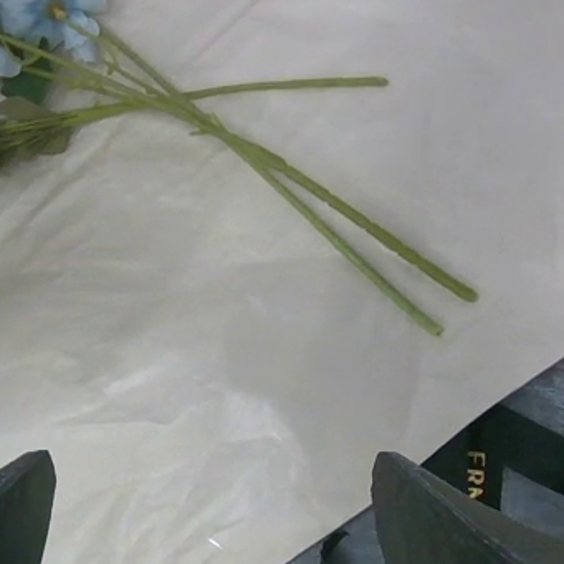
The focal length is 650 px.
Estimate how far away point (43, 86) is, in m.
0.418
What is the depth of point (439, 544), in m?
0.104
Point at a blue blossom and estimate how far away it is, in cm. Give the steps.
Position in the image: (52, 10)
Endpoints: (0, 19), (93, 19)
Size in pixels = 93 - 0 = 93 px
Physical size ~ 5.7 cm
Distance from the camera = focal length * physical size / size in pixels = 650 * 5.7 / 93 = 39.8 cm
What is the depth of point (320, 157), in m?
0.361
